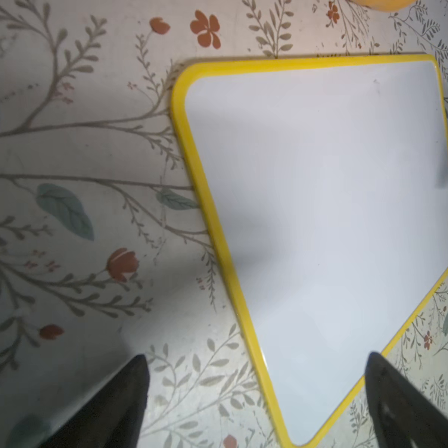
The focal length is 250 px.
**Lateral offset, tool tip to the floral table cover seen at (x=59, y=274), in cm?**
Probably 7.0 cm left.

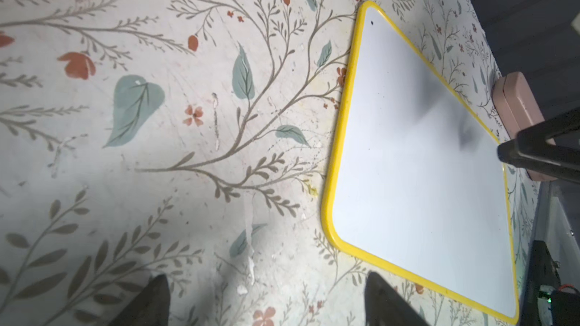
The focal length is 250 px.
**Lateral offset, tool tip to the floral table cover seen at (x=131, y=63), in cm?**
Probably 6.1 cm left.

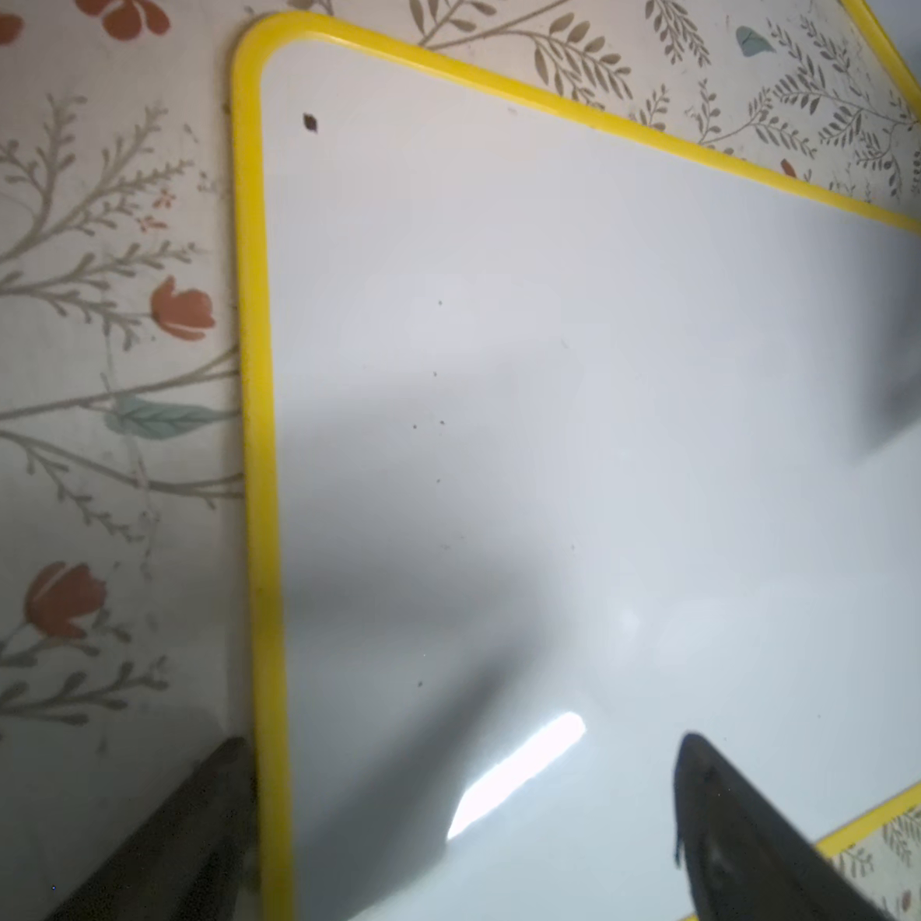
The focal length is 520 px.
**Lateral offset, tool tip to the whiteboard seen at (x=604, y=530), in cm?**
Probably 3.8 cm right.

